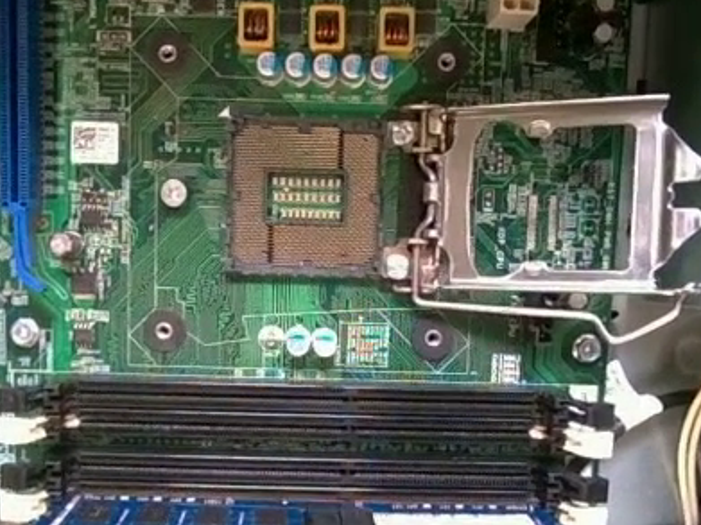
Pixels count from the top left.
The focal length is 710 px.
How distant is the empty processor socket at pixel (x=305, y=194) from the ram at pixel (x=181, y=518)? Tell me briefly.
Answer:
Roughly 9.2 cm in a straight line.
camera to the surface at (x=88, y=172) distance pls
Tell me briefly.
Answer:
It's 19.2 cm away.
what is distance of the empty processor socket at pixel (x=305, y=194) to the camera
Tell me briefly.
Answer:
It's 19.6 cm away.
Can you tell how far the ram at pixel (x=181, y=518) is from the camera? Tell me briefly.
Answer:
Roughly 17.3 cm from the viewpoint.
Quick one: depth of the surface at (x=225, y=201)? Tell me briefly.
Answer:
Around 19.5 cm.
